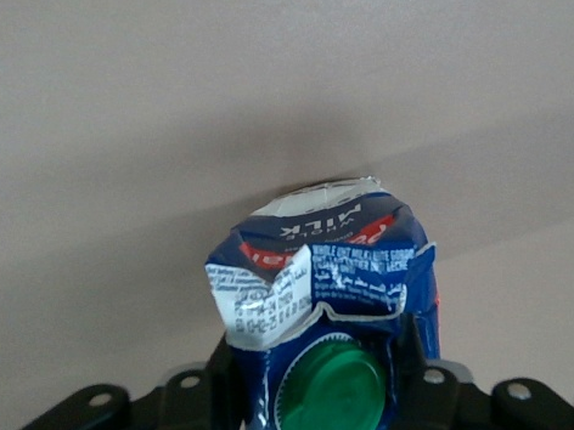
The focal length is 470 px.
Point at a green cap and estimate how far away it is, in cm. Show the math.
Pixel: (333, 390)
Opposite edges: (279, 397), (384, 397)
Span in the image = 384 - 279 = 105 px
Real span ≈ 2.9 cm
Depth = focal length × real span / span in the image = 470 × 2.9 / 105 = 13.0 cm
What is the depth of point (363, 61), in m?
0.289
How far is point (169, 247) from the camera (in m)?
0.306
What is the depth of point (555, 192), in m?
0.322
